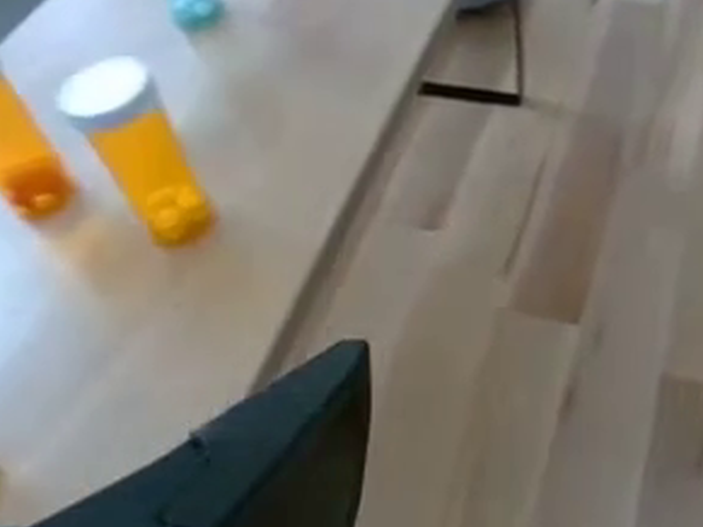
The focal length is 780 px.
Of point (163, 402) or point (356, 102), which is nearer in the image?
point (163, 402)

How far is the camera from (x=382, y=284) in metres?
0.434

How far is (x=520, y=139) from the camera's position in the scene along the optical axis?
480mm

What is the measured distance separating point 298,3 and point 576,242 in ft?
0.630

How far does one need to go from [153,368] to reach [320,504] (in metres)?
0.177

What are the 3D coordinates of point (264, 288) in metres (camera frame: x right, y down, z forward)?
(-0.027, 0.008, 0.260)

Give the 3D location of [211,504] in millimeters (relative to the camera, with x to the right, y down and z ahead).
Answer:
(-11, 19, 65)

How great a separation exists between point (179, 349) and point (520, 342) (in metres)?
0.196

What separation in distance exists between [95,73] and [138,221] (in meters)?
0.061

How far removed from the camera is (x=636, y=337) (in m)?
0.378

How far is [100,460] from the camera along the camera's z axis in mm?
235

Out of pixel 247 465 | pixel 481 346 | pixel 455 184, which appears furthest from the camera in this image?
pixel 455 184

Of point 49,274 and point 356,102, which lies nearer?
point 49,274

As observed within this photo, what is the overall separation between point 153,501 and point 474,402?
0.324 metres

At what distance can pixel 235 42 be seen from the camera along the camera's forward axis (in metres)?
0.348

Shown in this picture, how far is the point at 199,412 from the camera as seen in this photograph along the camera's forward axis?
23.8 cm

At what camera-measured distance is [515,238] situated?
43.3cm

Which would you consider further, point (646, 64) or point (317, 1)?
point (646, 64)

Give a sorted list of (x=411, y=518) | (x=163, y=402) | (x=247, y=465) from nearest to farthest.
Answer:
(x=247, y=465) → (x=163, y=402) → (x=411, y=518)

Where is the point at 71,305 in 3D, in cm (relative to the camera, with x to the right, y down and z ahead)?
(-8.9, 1.4, 27.3)

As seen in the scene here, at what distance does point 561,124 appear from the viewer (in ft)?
1.576

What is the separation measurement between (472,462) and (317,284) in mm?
143

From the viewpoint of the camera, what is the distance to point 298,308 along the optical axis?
0.257 metres
